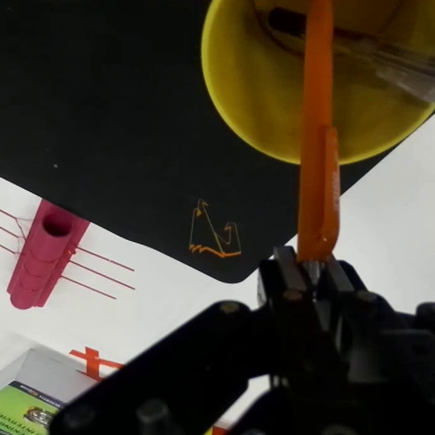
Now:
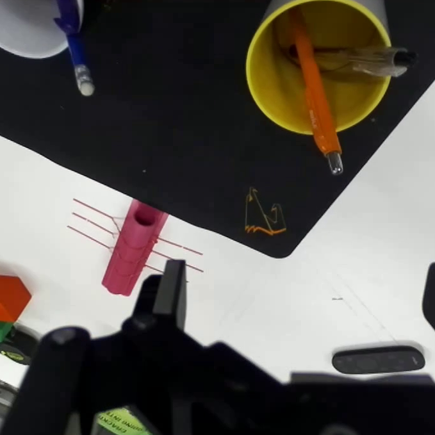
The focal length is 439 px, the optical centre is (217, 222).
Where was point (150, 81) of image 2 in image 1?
[60, 43]
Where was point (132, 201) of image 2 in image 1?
[41, 202]
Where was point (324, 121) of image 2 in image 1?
[326, 153]
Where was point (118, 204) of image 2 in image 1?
[22, 203]
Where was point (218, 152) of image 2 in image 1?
[158, 151]
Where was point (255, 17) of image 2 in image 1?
out of view
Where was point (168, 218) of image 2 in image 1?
[89, 226]
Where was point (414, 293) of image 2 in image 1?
hidden
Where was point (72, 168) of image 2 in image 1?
out of view
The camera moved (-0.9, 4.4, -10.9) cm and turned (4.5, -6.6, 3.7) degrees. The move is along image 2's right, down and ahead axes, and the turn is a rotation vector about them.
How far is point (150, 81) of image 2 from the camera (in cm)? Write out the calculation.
Match in image 1: (60, 43)
Lens distortion: small
With the camera's turn undone = (60, 43) rotated by (-4.5, 6.6, -3.7) degrees = (109, 96)
Parallax in x = 109 − 150 = -41 px
Pixels from centre = 109 − 217 = -108 px
Depth = (focal length × move right − pixels from centre × move ahead) ÷ parallax = (439 × (-0.9) − (-108) × (-10.9)) ÷ (-41) = (-395.1 − 1177.2) ÷ (-41) = -1572.3 ÷ (-41) = 38.3 cm
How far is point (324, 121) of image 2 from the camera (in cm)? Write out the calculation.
Match in image 1: (326, 153)
Lens distortion: small
With the camera's turn undone = (326, 153) rotated by (-4.5, 6.6, -3.7) degrees = (376, 177)
Parallax in y = 177 − 121 = 56 px
Pixels from centre = 177 − 222 = -45 px
Depth = (focal length × move down − pixels from centre × move ahead) ÷ parallax = (439 × 4.4 − (-45) × (-10.9)) ÷ 56 = (1931.6 − 490.5) ÷ 56 = 1441.1 ÷ 56 = 25.7 cm
